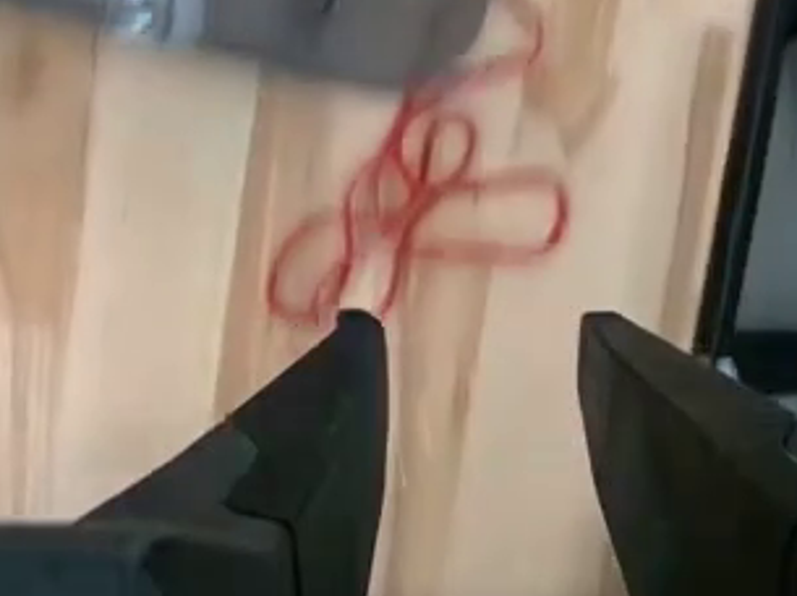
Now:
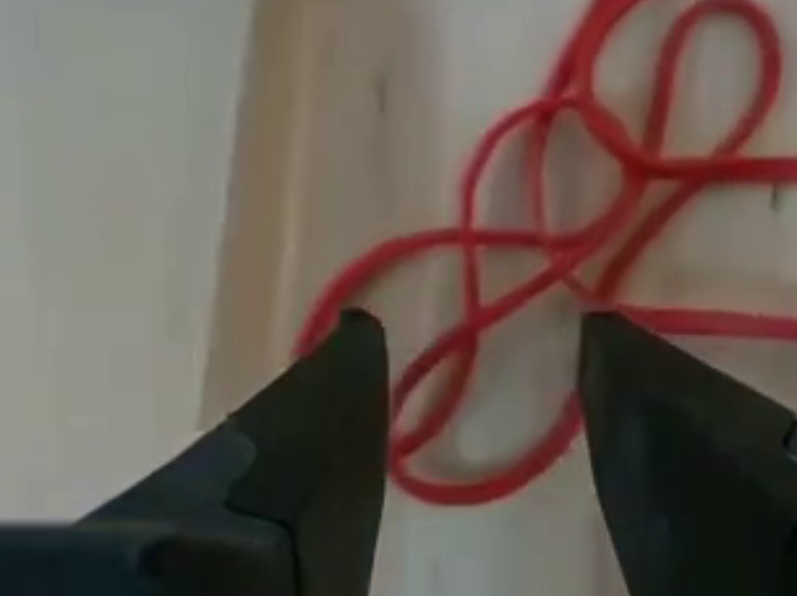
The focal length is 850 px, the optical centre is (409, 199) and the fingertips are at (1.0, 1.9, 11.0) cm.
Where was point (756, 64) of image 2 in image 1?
[466, 140]
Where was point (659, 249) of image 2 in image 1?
[427, 219]
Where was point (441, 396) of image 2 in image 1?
[335, 287]
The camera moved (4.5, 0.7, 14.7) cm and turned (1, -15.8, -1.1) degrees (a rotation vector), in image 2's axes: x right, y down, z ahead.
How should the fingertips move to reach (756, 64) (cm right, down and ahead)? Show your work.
Same point in image 1: (466, 140)
Lens distortion: too large to triangulate
Depth by eye ≈ 12.5 cm
Right of the camera = (x − centre x) × depth / focal length = (756 − 409) × 12.5 / 850 = 5.1 cm
Down from the camera = (y − centre y) × depth / focal length = (64 − 199) × 12.5 / 850 = -2.0 cm
From the fingertips = (right, down, depth) − fingertips = (5.1, -2.0, 12.5) − (1.0, 1.9, 11.0) = (4.1, -3.9, 1.5) cm
Would the fingertips close on that exact spot? no
